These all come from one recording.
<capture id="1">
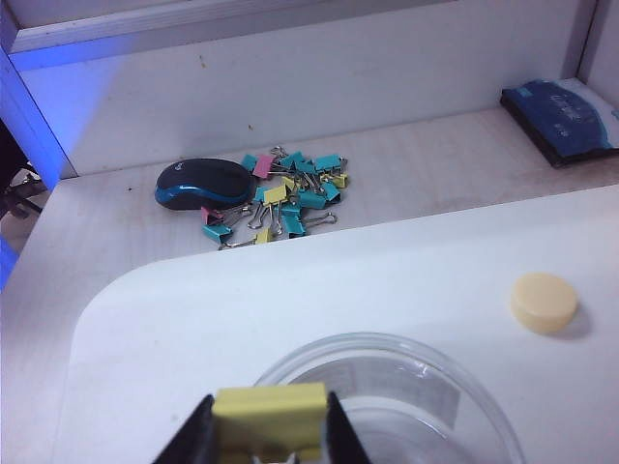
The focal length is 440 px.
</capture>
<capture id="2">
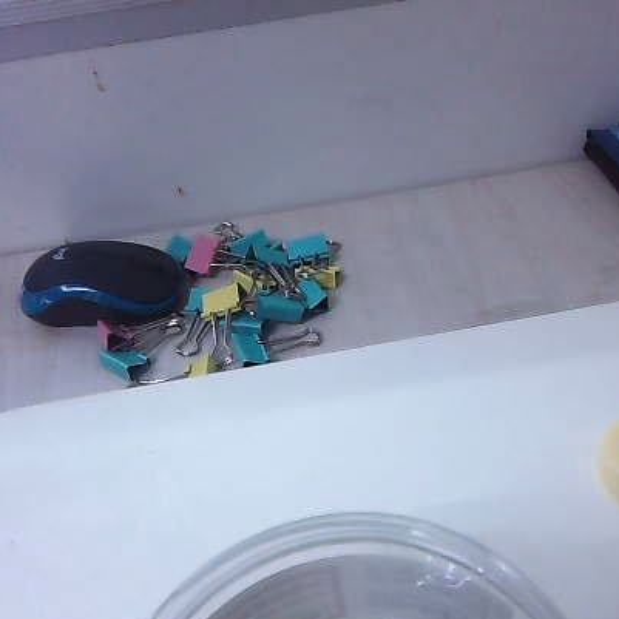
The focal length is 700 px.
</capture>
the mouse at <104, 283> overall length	99 millimeters
